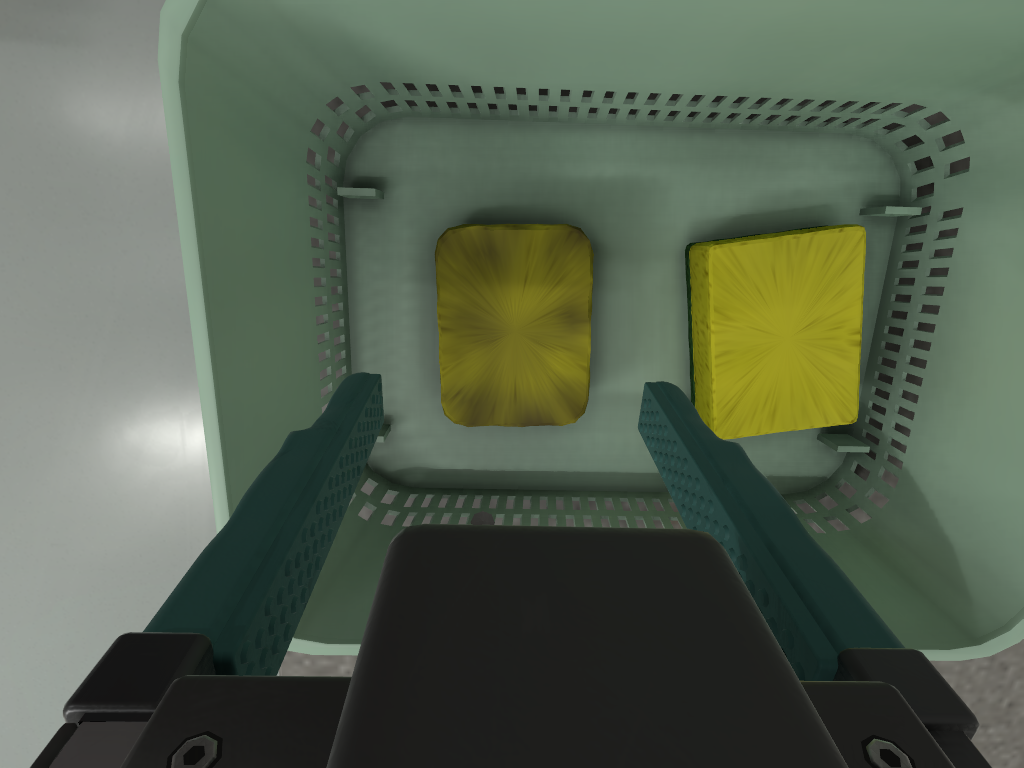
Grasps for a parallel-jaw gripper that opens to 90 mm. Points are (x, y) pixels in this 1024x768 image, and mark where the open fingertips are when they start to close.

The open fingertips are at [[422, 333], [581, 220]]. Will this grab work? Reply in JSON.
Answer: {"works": true}

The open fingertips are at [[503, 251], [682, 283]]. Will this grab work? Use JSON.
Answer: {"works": false, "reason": "finger_hits_object"}

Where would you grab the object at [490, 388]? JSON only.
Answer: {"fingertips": [[420, 323], [607, 323]]}

